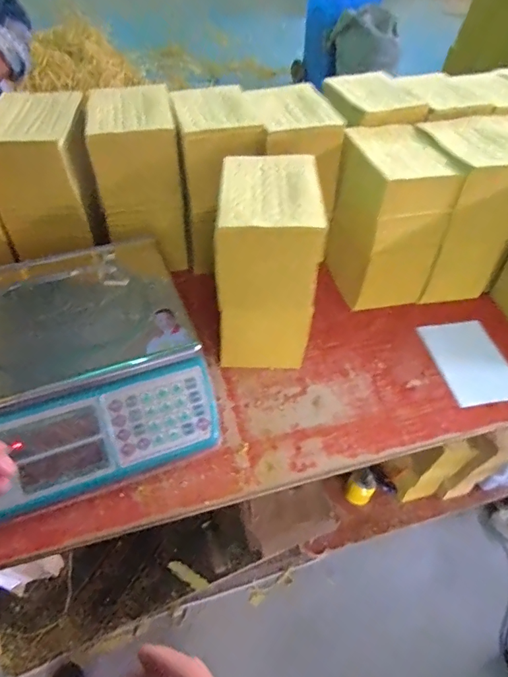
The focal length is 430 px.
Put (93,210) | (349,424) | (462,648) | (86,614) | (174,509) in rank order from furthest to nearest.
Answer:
(462,648) → (86,614) → (93,210) → (349,424) → (174,509)

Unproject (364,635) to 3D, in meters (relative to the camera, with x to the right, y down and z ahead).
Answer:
(0.303, 0.816, 1.167)

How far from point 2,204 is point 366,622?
1.322m

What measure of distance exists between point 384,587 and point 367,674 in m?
0.211

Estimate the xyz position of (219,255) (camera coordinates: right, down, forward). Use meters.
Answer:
(-0.039, -0.094, 0.478)

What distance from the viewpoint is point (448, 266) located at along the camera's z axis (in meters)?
0.679

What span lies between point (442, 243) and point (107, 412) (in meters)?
0.534

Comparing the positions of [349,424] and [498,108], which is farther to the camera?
[498,108]

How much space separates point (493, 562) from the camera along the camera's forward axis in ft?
4.157

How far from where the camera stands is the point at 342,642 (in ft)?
3.848

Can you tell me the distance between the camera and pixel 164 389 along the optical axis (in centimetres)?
50.2

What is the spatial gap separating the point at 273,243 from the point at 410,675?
1205 mm

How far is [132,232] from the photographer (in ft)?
2.207

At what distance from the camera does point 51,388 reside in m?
0.465

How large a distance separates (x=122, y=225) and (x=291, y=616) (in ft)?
3.832

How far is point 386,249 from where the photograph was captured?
0.632 m

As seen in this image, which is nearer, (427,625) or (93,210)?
(93,210)

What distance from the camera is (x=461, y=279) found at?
2.308 ft

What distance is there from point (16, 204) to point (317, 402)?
0.505 m

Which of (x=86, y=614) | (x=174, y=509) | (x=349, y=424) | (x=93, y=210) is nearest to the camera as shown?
(x=174, y=509)

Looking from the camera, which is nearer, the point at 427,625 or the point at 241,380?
the point at 241,380

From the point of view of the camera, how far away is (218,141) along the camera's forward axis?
58.5 centimetres

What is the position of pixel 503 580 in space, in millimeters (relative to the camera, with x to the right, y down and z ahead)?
(725, 705, 1237)
